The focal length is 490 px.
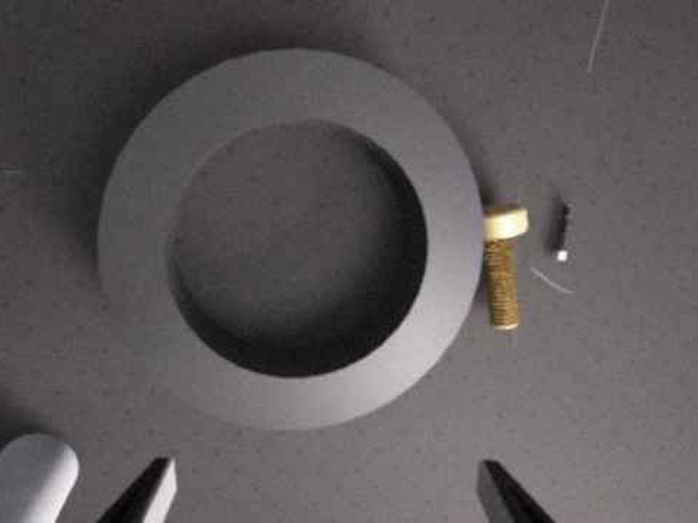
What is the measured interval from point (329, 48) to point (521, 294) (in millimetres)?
109

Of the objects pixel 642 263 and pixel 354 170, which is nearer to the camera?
pixel 354 170

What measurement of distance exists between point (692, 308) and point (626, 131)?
77 mm

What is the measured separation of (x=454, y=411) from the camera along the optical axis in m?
0.190

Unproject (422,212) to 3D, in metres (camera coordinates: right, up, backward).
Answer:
(0.021, 0.014, -0.146)

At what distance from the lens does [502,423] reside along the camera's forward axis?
19.6 cm

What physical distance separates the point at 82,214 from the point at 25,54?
48 mm

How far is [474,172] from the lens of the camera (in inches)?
6.74

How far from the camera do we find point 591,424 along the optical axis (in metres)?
0.205

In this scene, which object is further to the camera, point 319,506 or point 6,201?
point 319,506

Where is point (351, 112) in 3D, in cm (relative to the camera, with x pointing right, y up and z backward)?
(0.0, 4.1, -13.4)

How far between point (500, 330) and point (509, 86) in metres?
0.086

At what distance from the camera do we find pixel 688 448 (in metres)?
0.218

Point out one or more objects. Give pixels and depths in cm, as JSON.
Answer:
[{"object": "cylinder", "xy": [22, 484], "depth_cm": 13.4}, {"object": "bolt", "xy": [562, 234], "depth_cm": 18.0}]

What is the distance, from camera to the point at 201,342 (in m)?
0.139

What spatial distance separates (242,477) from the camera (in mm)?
177

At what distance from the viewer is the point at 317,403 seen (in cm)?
15.1
